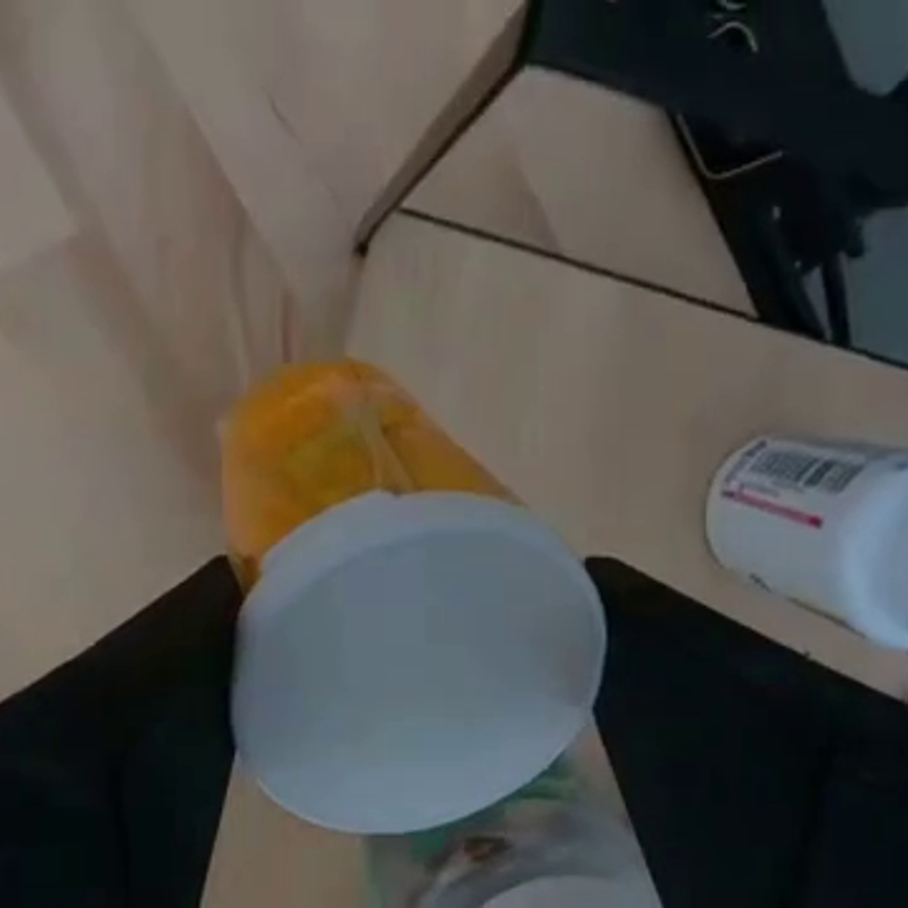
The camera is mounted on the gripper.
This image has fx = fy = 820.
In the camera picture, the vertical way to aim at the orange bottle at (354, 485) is up.
